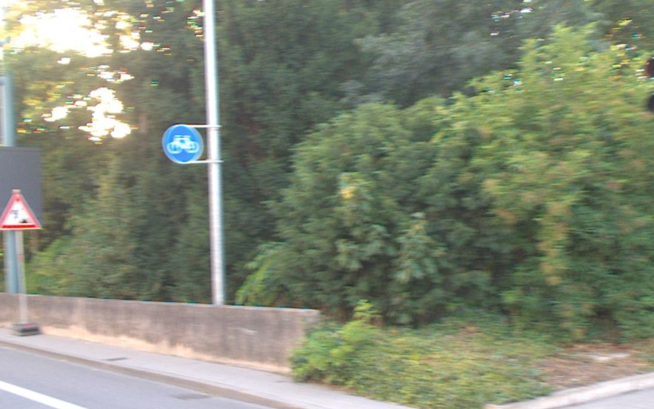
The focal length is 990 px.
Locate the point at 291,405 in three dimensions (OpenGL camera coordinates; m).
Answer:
(-0.40, -2.17, -11.19)

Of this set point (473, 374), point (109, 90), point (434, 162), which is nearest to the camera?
point (473, 374)

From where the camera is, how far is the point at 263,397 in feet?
39.1

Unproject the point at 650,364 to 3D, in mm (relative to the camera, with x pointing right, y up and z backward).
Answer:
(3868, -1818, -11504)

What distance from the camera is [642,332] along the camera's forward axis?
1248 centimetres

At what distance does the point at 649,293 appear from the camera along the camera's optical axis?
12.9m

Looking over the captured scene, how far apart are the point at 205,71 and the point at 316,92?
6.84ft

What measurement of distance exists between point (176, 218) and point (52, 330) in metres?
3.94

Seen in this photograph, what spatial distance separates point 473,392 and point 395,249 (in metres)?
3.07

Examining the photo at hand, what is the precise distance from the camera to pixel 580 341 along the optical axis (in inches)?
501

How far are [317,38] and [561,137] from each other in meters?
6.52

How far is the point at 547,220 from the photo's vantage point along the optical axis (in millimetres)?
12052

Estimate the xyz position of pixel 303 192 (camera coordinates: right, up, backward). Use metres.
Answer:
(-0.35, 0.18, -14.90)

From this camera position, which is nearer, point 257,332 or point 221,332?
point 257,332

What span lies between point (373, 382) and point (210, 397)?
2.61m

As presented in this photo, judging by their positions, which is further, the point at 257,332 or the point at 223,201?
the point at 223,201

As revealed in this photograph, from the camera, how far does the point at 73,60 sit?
24026 mm

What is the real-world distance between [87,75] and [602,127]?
14.5m

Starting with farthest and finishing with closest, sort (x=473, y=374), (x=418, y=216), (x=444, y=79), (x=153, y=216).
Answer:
(x=153, y=216) > (x=444, y=79) > (x=418, y=216) > (x=473, y=374)

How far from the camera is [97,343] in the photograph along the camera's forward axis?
1920 centimetres

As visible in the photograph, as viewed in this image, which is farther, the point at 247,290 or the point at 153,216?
the point at 153,216

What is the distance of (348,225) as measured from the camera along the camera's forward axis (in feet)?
41.9

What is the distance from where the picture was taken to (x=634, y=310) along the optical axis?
12.5 m
